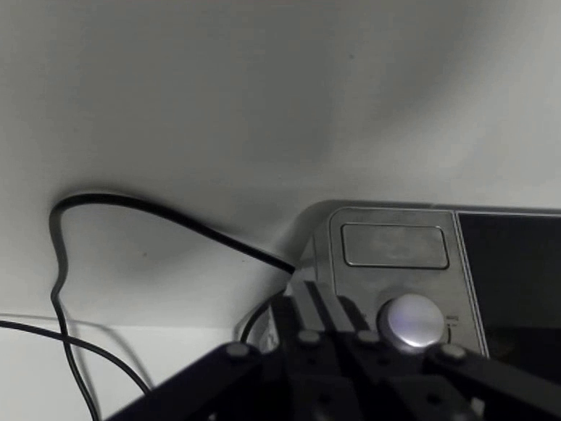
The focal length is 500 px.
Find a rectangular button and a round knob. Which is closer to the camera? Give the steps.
Rectangular button: pixel (395, 246), depth ≈ 28.5 cm
Round knob: pixel (414, 321), depth ≈ 25.5 cm
Comparison: 25.5 < 28.5
Closer to the camera: round knob
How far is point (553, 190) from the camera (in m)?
0.298
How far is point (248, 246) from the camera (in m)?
0.365
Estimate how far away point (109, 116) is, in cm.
24.6
